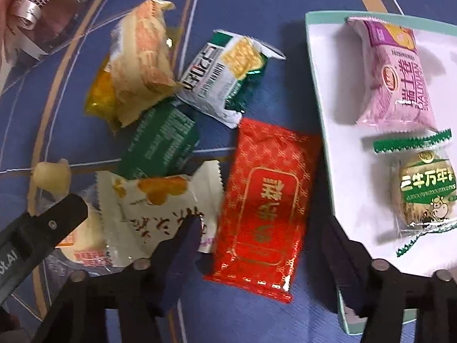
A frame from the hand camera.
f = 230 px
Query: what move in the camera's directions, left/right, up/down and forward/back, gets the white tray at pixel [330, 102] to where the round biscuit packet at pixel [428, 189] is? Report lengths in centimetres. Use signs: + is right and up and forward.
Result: 5.4, -6.1, -4.7
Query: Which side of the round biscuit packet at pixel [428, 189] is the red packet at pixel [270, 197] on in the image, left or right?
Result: left
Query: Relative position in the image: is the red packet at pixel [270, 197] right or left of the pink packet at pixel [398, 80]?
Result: left
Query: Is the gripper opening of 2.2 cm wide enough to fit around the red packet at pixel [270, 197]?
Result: No.
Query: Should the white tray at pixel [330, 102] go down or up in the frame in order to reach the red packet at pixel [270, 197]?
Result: down
